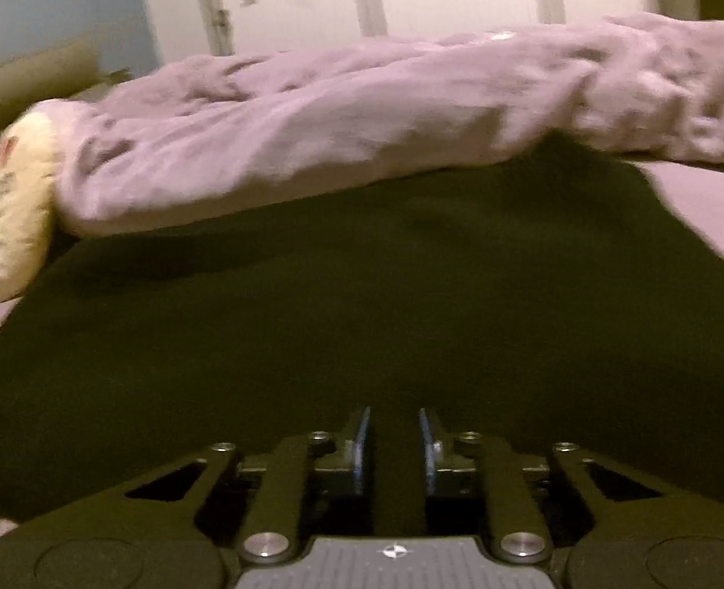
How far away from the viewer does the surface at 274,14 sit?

176.3 centimeters.

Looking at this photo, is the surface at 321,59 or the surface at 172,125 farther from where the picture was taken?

The surface at 321,59.

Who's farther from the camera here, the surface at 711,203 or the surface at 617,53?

The surface at 617,53.

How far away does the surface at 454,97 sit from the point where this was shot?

38.7 centimeters.

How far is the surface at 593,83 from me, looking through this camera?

36.6 centimeters.

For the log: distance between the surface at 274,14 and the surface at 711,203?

209.4 centimeters.

